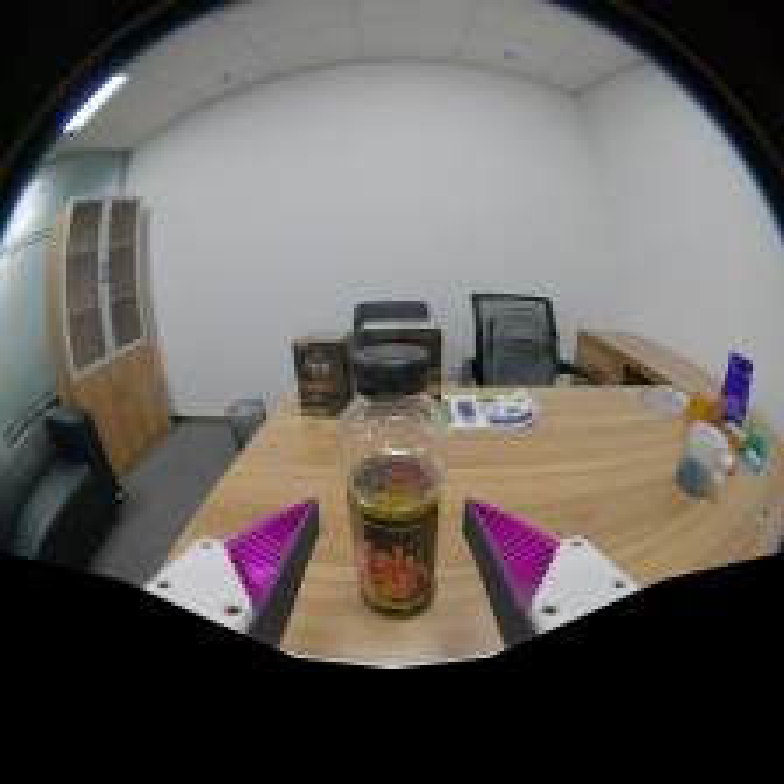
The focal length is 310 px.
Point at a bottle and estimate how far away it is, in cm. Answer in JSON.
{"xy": [393, 435], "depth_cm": 15.8}
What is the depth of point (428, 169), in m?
1.38
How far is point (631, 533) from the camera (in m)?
0.26
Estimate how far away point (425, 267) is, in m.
1.60
